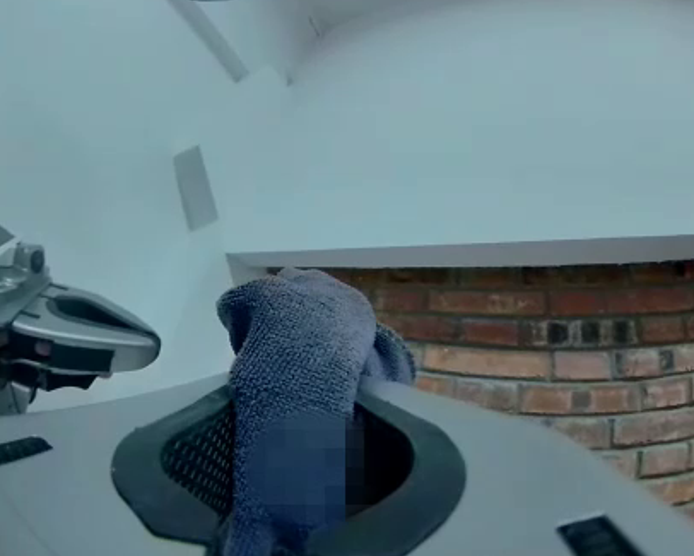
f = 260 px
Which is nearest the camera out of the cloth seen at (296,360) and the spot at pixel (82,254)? The cloth seen at (296,360)
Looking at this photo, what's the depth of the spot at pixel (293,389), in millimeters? 77 mm
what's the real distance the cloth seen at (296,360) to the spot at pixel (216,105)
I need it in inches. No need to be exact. 42 in
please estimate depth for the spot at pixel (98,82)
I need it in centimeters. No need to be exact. 38 cm
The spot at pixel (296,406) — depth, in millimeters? 77 mm
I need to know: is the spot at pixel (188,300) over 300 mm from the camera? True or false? True
